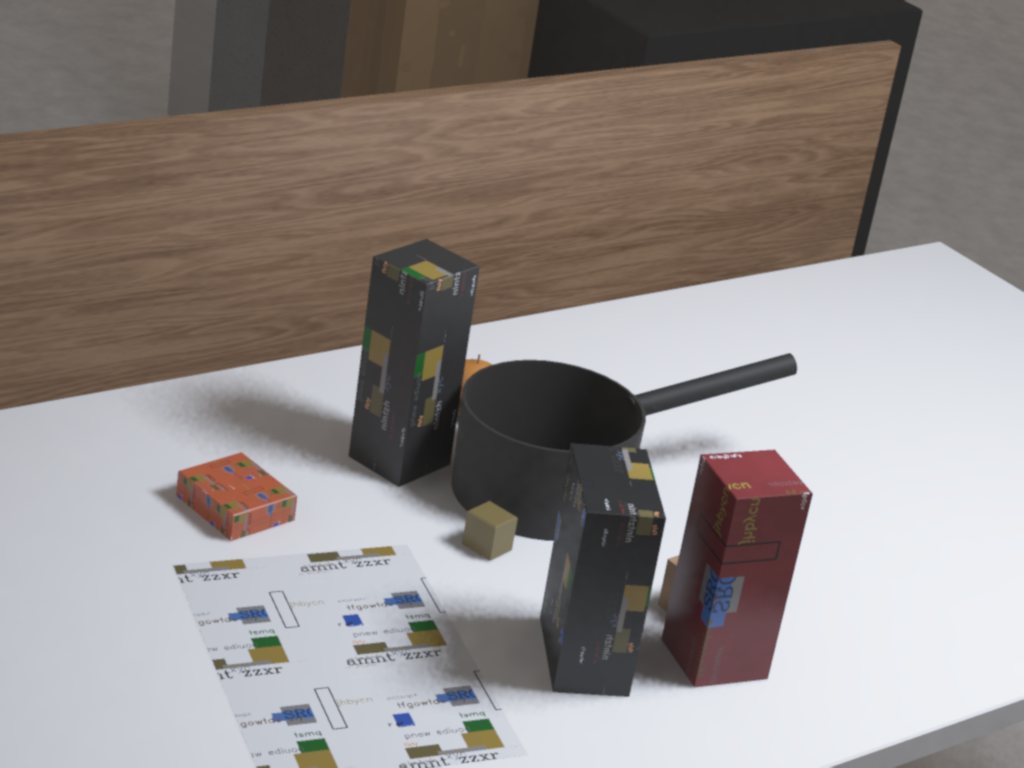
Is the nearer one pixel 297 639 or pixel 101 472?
pixel 297 639

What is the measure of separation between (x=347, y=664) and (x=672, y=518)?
15.88 inches

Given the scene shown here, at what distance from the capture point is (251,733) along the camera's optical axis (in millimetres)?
1646

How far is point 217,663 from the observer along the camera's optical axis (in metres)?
1.717

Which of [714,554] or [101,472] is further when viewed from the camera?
[101,472]

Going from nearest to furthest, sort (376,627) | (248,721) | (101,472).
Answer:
(248,721) < (376,627) < (101,472)

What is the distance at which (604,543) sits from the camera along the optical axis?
168.1 cm

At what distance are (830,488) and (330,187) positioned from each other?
0.622 metres

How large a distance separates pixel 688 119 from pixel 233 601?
100.3 cm

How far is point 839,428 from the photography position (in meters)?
2.215

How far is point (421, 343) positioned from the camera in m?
1.923

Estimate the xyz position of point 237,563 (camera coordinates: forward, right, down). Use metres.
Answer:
(1.845, -0.234, 0.153)

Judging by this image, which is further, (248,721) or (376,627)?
(376,627)

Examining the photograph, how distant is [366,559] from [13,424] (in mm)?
370

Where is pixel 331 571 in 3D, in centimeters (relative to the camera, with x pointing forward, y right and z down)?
(185.4, -15.5, 16.1)

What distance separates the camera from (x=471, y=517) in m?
1.902

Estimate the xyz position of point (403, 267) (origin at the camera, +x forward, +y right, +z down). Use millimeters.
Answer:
(1915, -96, -103)

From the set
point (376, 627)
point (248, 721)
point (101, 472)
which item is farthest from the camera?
point (101, 472)

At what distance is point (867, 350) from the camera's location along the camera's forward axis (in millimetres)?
2384

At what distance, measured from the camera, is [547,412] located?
6.790 ft

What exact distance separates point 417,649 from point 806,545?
16.72 inches

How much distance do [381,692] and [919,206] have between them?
3.819 metres

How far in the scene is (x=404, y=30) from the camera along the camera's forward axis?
3509 mm
